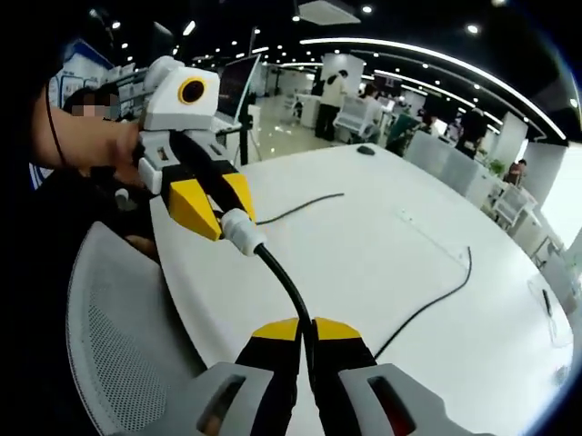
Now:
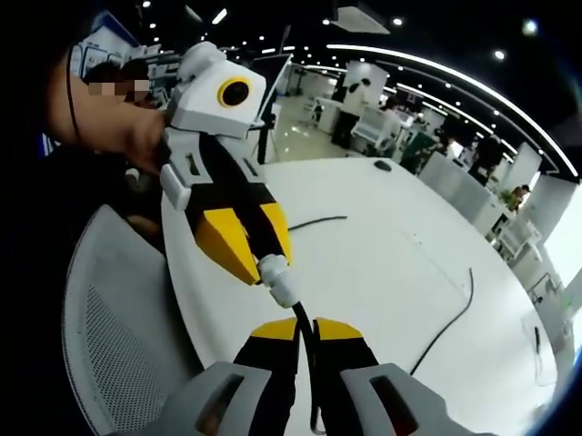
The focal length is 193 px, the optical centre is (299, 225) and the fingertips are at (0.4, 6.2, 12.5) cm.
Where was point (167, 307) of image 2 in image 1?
[166, 311]
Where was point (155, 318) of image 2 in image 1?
[155, 323]
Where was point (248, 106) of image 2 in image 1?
[206, 100]
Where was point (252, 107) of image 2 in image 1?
[210, 101]
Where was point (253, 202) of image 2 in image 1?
[216, 173]
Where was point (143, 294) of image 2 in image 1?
[142, 302]
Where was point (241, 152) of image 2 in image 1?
[207, 140]
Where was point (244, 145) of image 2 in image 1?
[210, 136]
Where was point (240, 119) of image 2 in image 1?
[201, 112]
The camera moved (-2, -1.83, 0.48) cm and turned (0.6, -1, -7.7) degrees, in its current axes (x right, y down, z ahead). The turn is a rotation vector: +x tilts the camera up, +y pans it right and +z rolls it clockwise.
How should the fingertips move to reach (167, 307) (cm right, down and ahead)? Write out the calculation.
In image 1: (166, 311)
Lens distortion: too large to triangulate
Depth ≈ 23.9 cm
Right of the camera ≈ -21.6 cm
Down from the camera ≈ 13.4 cm
Offset = (right, down, depth) − fingertips = (-21.6, 13.4, 23.9) − (0.4, 6.2, 12.5) = (-22.0, 7.2, 11.4) cm
If I closed now, would that point be between the fingertips? no
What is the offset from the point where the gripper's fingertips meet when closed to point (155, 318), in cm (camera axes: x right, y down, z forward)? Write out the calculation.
In image 1: (155, 323)
Lens distortion: too large to triangulate
Depth ≈ 20.0 cm
Right of the camera ≈ -21.5 cm
Down from the camera ≈ 13.7 cm
Offset = (right, down, depth) − fingertips = (-21.5, 13.7, 20.0) − (0.4, 6.2, 12.5) = (-21.9, 7.5, 7.5) cm
If I closed now, would that point be between the fingertips? no
